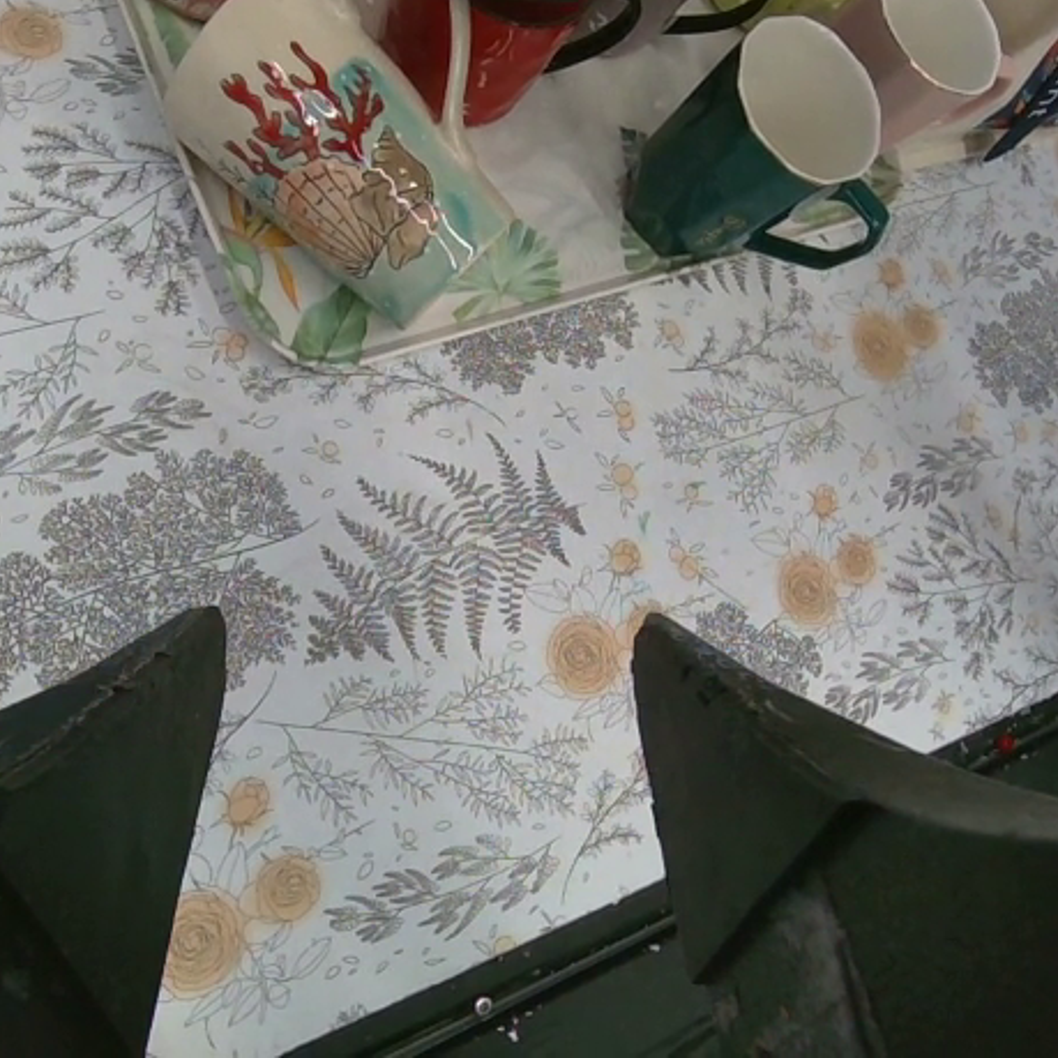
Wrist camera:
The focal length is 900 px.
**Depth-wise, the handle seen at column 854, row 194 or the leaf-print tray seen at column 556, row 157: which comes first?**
The handle.

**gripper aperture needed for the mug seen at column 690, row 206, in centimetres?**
10.4 cm.

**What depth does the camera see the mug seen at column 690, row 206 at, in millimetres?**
453 mm.

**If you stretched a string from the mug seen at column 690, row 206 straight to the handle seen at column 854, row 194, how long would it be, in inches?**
3.0 in.

